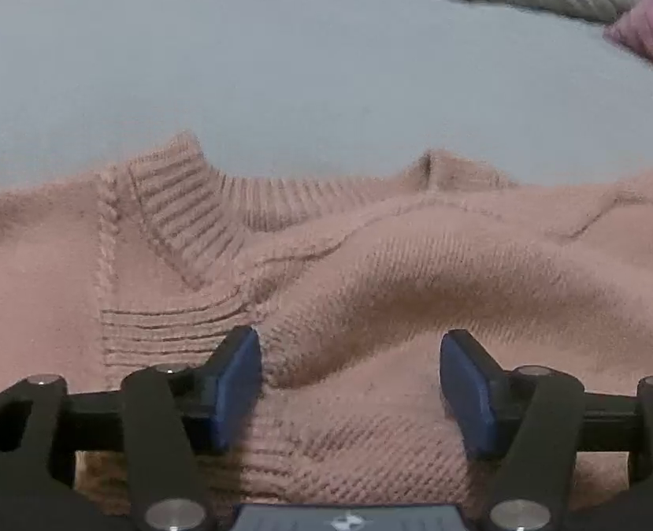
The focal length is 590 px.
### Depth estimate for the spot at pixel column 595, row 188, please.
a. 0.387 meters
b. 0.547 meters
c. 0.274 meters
c. 0.274 meters

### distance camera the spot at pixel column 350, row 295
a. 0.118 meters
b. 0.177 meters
b. 0.177 meters

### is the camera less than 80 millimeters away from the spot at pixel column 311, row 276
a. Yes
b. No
b. No

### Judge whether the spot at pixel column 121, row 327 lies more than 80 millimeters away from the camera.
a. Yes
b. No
a. Yes

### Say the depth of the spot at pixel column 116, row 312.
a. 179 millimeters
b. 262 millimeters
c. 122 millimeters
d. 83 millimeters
a. 179 millimeters

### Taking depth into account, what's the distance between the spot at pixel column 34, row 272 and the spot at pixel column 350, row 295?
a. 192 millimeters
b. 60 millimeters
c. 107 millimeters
c. 107 millimeters

